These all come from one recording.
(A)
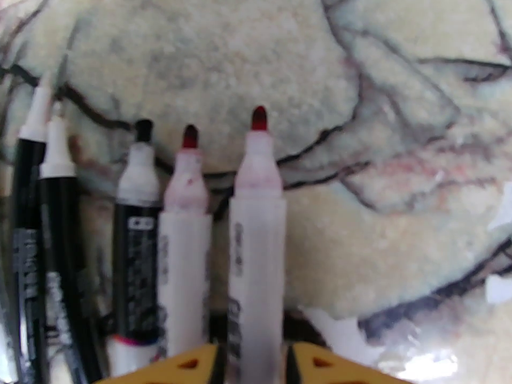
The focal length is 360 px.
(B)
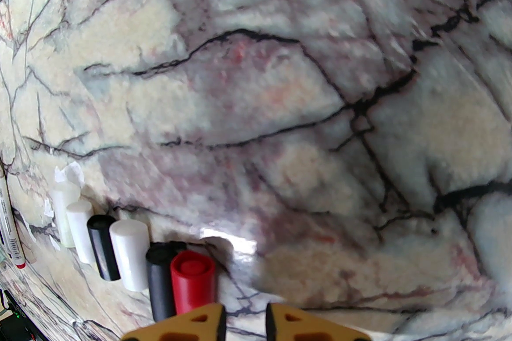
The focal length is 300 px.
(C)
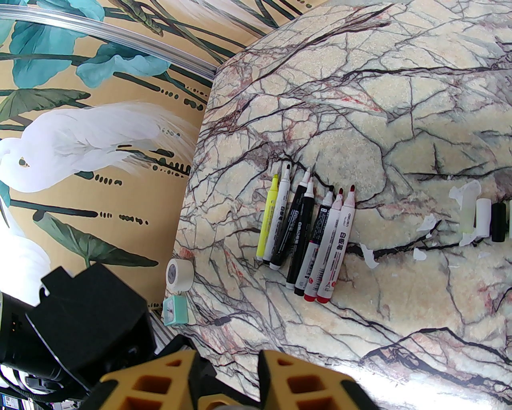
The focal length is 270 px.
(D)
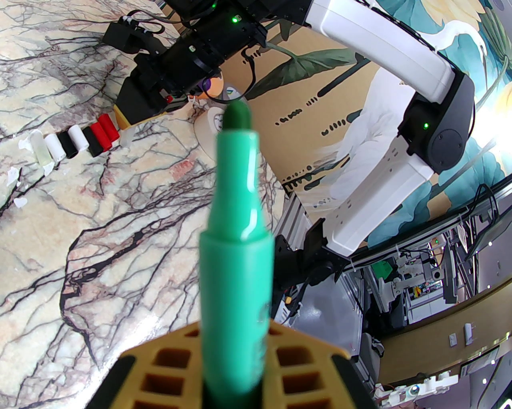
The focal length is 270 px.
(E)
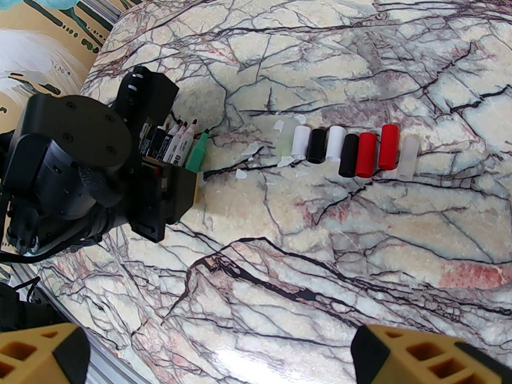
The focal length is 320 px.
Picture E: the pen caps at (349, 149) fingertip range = 220 millimetres
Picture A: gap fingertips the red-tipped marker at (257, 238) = 32 millimetres
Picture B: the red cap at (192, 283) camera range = 95 millimetres
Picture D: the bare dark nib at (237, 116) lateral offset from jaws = right by 6 millimetres
